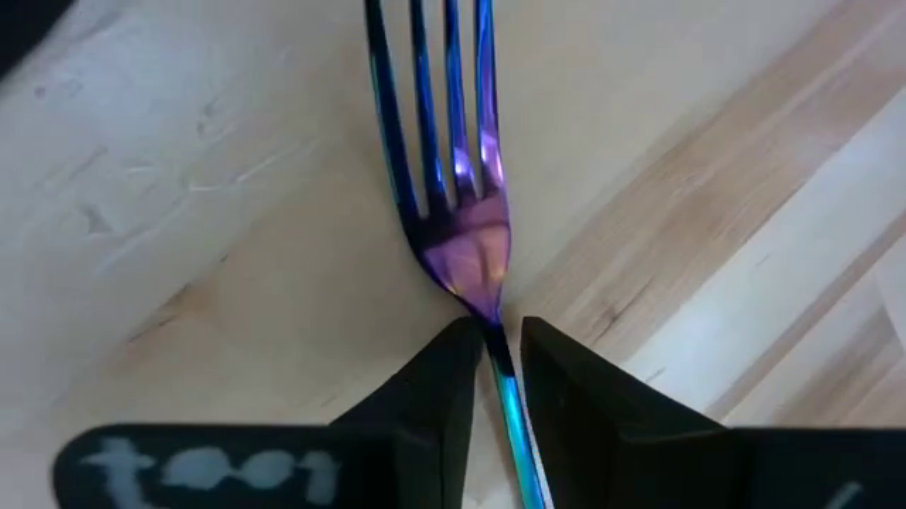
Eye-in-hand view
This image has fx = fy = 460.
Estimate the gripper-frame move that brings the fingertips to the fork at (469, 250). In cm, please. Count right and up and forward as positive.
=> -0.8, 2.6, -1.2
